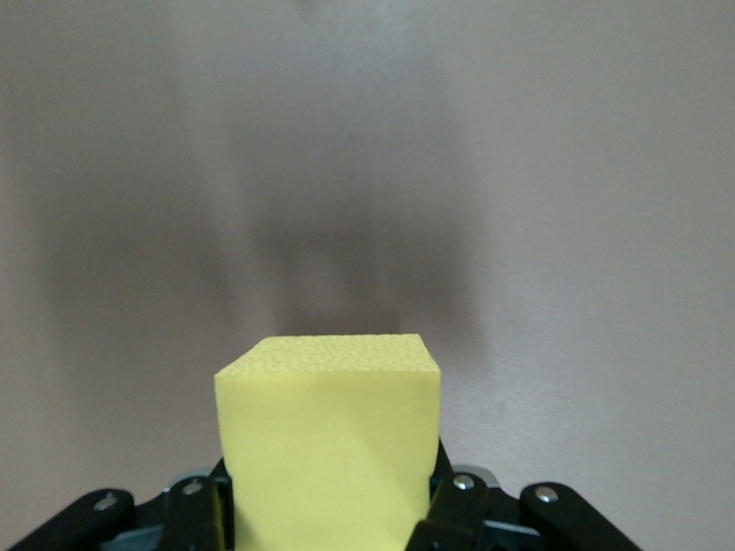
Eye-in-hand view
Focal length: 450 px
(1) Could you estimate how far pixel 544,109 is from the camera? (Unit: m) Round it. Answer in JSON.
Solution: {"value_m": 0.23}
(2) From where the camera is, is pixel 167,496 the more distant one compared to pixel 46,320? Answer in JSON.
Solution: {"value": false}
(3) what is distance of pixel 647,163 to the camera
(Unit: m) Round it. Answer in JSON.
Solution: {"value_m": 0.22}
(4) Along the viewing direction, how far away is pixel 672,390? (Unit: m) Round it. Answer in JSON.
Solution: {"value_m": 0.22}
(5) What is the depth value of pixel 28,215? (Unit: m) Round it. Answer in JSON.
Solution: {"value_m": 0.26}
